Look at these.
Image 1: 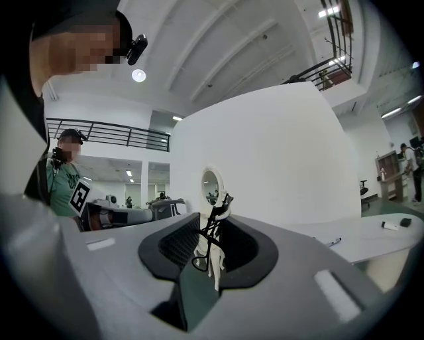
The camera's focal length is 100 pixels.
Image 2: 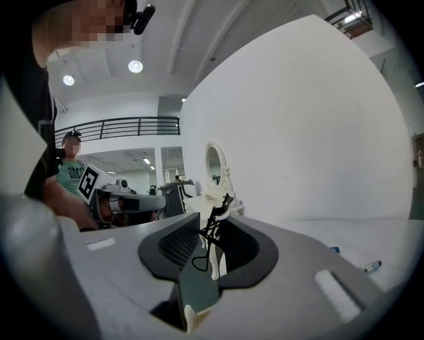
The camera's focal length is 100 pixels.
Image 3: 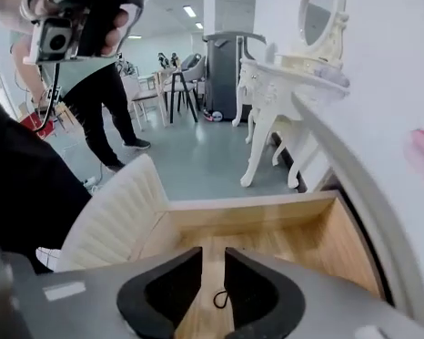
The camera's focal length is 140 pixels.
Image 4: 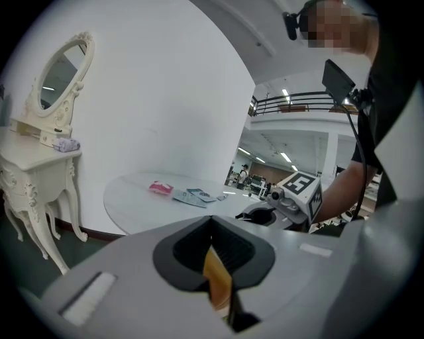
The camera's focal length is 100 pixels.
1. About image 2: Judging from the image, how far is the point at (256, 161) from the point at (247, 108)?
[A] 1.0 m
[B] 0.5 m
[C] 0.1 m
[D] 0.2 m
B
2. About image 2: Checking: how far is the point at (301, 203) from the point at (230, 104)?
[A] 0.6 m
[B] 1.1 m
B
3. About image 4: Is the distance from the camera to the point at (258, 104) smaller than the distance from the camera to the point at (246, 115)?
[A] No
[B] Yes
A
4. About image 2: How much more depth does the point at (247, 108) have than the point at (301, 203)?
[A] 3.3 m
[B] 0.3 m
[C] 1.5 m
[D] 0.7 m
B
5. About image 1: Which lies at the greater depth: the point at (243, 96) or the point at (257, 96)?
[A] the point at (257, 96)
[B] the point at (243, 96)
B
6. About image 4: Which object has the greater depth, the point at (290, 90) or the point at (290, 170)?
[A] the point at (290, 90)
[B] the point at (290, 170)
B
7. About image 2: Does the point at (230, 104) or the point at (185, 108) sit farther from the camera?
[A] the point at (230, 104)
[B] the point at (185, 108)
B
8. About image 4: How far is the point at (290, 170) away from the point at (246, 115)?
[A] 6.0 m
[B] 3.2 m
A
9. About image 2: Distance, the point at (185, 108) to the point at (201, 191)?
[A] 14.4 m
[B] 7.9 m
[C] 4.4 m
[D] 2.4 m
D
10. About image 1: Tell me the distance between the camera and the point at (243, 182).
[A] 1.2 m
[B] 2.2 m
A
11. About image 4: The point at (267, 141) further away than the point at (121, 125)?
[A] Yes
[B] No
A
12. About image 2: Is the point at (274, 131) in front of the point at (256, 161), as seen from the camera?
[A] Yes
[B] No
A
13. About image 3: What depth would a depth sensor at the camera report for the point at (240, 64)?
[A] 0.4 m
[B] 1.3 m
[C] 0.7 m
B
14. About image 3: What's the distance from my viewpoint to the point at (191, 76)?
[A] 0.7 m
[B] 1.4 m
B
